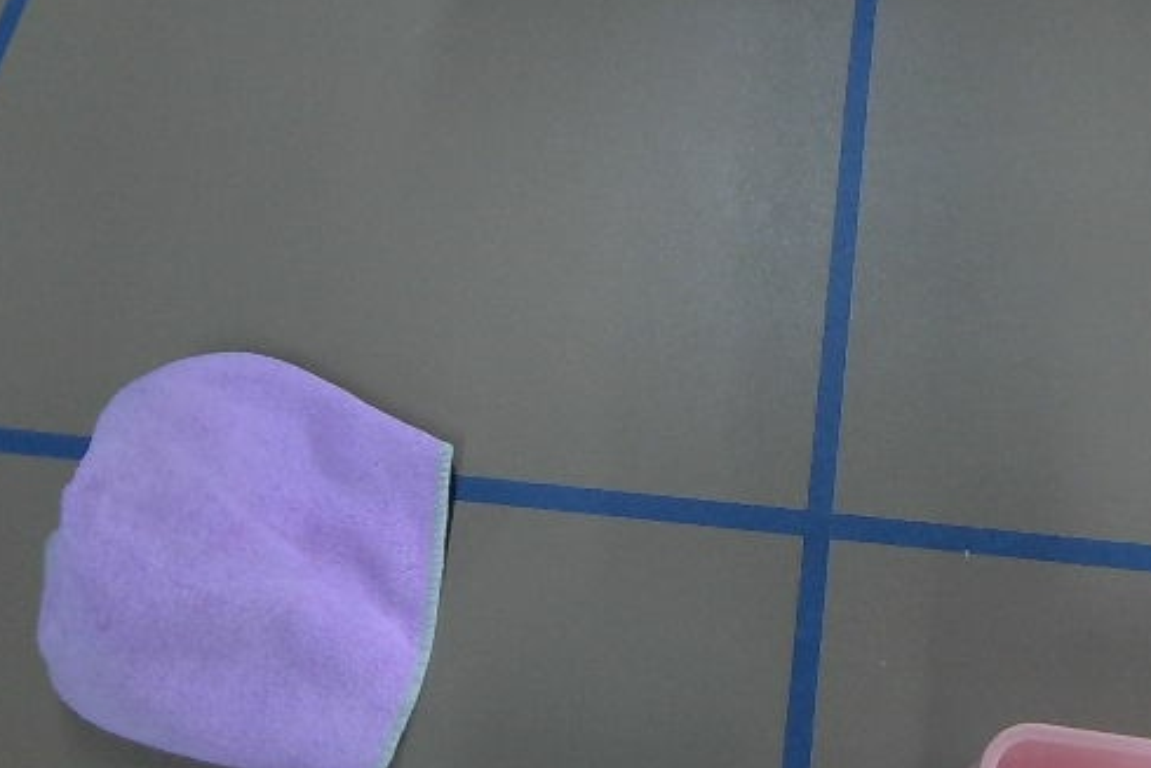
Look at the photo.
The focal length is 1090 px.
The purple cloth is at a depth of 386 mm.
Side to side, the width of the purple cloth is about 129 mm.
